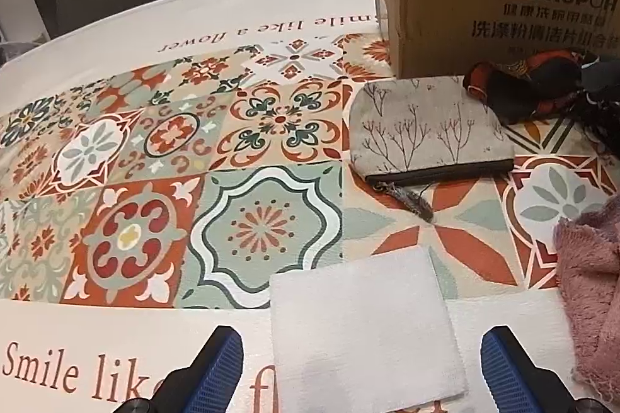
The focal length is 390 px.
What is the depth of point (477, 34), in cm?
23.8
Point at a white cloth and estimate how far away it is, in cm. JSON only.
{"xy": [364, 340], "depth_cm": 16.8}
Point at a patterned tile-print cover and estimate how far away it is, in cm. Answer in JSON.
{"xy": [182, 181], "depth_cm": 24.0}
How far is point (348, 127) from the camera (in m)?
0.259
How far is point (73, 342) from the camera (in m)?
0.170
